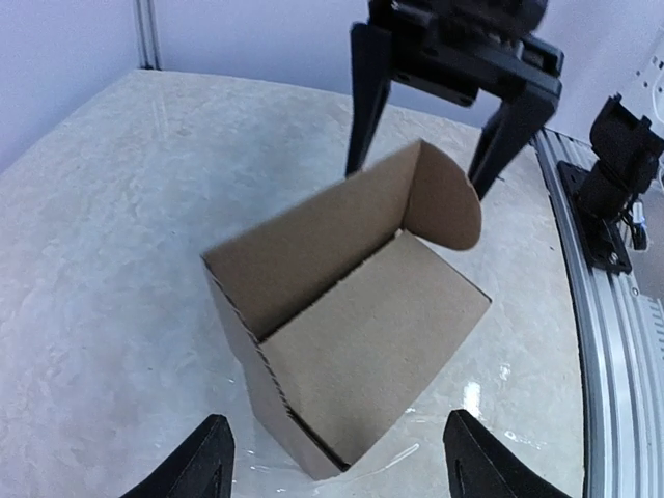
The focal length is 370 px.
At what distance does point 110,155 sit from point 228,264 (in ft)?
1.256

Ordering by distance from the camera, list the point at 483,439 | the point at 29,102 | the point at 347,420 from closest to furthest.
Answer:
1. the point at 483,439
2. the point at 347,420
3. the point at 29,102

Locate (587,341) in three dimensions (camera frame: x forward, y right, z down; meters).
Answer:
(0.275, 0.236, 0.085)

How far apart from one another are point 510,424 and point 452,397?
2.01 inches

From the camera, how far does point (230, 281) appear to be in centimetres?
11.4

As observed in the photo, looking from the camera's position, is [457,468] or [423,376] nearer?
[457,468]

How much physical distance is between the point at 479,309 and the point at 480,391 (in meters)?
0.114

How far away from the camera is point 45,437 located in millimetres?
178

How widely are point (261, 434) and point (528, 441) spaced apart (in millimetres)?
189

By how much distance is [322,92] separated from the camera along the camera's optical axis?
51.6 centimetres

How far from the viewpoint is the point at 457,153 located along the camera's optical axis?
0.446m

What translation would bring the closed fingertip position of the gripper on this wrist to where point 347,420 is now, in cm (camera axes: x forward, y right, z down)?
(3.3, 0.4, 1.3)

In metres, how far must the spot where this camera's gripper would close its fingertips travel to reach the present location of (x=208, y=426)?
0.036

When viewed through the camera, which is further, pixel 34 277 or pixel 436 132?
pixel 436 132

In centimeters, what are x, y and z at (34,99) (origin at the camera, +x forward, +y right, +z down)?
(38.2, -44.0, -22.2)

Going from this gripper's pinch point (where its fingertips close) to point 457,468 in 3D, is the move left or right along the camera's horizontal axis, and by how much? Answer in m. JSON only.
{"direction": "right", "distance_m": 0.032}

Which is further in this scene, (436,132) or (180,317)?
(436,132)

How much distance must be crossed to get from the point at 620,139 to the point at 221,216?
42.4 centimetres

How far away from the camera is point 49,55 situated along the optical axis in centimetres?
37.6

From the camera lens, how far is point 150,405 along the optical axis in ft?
0.696

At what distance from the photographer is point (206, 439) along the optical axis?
0.253 feet

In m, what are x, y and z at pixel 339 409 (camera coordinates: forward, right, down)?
(0.130, 0.003, 0.060)

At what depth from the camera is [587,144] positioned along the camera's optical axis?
52.9 centimetres

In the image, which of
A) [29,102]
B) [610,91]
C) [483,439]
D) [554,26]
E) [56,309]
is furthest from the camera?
[610,91]

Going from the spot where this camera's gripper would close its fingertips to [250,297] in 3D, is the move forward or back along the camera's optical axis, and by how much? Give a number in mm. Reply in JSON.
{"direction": "forward", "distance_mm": 32}

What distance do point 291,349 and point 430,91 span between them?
16.7 centimetres

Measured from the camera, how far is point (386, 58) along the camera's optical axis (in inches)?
6.08
